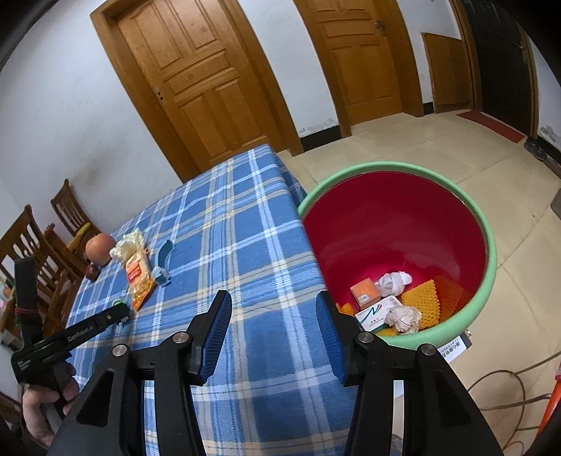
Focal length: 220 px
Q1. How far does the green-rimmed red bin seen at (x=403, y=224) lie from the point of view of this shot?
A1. 30.2 cm

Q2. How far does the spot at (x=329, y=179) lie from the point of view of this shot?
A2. 27.8 cm

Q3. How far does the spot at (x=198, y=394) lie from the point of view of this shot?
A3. 13.5 cm

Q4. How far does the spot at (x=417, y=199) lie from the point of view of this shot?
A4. 25.6 cm

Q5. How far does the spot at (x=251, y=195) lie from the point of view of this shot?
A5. 29.8 cm

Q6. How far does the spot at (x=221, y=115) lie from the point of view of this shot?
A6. 149.2 cm

